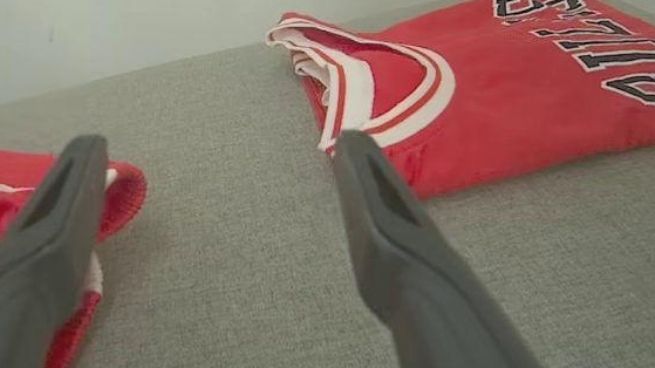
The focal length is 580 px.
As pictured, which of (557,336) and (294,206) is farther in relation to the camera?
(294,206)

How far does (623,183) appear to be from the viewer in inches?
10.69

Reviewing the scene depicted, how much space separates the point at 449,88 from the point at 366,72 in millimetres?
41

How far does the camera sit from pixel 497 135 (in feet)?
0.89

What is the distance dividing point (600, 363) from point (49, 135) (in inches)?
12.55

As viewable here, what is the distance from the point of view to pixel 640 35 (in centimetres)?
34.1

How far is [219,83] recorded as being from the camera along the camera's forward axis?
38.8 centimetres

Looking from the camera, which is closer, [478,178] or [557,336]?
[557,336]

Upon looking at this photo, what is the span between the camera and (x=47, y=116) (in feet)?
1.25

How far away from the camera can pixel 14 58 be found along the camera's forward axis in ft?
1.83

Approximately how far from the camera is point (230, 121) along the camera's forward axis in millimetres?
340

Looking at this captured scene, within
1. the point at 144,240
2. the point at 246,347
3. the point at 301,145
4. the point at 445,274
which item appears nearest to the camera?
the point at 445,274

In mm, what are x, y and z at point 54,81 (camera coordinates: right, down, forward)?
(-297, -112, 583)

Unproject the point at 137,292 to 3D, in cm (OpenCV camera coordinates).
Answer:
(-8.0, 4.6, 23.7)

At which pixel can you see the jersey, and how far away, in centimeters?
(522, 77), 30.3 centimeters

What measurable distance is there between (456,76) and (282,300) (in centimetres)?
14.9

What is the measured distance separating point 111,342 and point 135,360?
0.01m

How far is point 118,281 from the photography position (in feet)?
0.80
